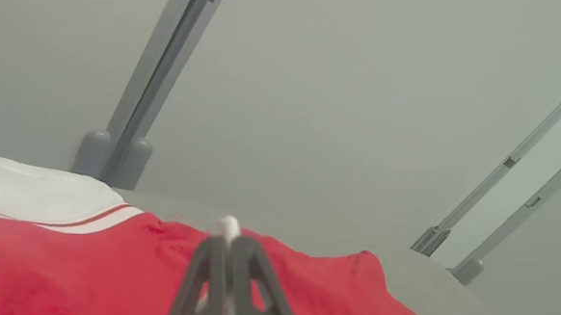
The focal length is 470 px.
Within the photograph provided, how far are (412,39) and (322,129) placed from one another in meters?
0.217

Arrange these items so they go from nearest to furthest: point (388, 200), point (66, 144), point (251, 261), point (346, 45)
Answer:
point (251, 261) → point (66, 144) → point (346, 45) → point (388, 200)

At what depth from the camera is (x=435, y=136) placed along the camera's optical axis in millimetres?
1082

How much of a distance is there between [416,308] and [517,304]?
85.7cm

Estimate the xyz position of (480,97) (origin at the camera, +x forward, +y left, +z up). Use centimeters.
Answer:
(106.3, -42.4, 12.6)

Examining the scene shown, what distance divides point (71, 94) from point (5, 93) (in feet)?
0.263

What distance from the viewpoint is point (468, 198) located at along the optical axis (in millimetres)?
1362

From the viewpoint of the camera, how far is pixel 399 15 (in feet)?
2.632

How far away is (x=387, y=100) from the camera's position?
0.929 metres

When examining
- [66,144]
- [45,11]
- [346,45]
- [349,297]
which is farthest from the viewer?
[346,45]

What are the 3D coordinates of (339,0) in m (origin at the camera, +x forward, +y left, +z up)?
(0.727, -0.086, 0.232)

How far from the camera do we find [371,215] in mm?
1198

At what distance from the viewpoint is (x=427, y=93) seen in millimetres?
971

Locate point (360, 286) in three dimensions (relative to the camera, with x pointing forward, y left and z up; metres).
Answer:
(0.405, -0.068, -0.110)

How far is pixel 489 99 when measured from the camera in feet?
3.549

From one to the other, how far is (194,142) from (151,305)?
1.759ft

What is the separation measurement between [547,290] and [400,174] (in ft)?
1.493

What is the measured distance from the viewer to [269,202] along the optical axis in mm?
963

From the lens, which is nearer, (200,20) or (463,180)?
(200,20)

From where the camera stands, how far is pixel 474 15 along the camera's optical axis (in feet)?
2.884

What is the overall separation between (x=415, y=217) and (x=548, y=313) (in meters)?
0.376

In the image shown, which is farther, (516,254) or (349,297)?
(516,254)

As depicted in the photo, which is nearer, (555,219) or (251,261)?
(251,261)
